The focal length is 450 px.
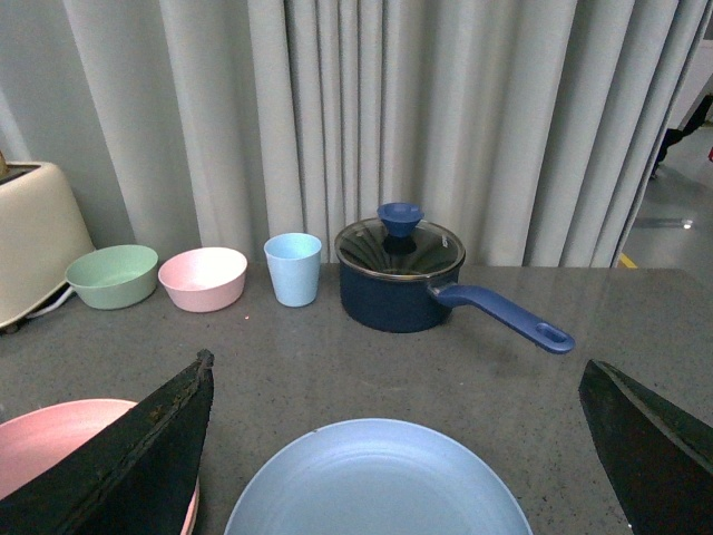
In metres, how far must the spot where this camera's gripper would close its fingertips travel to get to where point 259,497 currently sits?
0.291

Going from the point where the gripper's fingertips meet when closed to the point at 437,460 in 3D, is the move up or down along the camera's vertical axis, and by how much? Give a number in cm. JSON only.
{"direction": "down", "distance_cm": 13.9}

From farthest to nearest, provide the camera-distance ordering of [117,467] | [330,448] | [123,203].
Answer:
[123,203] > [330,448] > [117,467]

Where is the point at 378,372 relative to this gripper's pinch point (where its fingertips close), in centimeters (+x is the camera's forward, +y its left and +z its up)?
(40.5, -1.6, -9.1)

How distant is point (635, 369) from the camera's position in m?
0.517

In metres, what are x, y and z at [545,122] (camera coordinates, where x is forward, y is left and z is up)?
(0.590, -0.252, 0.202)

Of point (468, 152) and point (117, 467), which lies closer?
point (117, 467)

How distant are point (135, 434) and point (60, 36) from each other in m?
0.699

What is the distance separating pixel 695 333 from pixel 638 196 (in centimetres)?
21.3

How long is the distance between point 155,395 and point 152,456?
0.012 meters

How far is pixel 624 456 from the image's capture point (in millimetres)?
85

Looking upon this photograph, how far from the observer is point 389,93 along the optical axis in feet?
1.933

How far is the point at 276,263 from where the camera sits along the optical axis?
579 mm

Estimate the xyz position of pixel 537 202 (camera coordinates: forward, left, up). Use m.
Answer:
(0.696, -0.284, 0.111)

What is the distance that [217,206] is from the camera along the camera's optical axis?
66.8 cm

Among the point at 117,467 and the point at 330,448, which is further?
the point at 330,448

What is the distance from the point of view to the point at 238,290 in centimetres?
62.7

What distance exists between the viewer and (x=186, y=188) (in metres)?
0.696

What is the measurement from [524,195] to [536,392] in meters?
0.307

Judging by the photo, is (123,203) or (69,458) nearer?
(69,458)

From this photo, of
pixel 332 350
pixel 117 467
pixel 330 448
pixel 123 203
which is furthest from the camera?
pixel 123 203

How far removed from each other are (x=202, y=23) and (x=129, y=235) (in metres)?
0.361

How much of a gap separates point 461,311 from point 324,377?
22.7cm

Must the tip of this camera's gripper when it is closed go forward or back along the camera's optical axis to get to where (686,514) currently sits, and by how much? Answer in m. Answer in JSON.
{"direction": "back", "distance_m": 0.028}

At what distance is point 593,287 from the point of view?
2.237 feet

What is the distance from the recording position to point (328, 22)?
0.535 m

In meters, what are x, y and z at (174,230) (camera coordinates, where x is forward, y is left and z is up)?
(0.729, 0.301, 0.071)
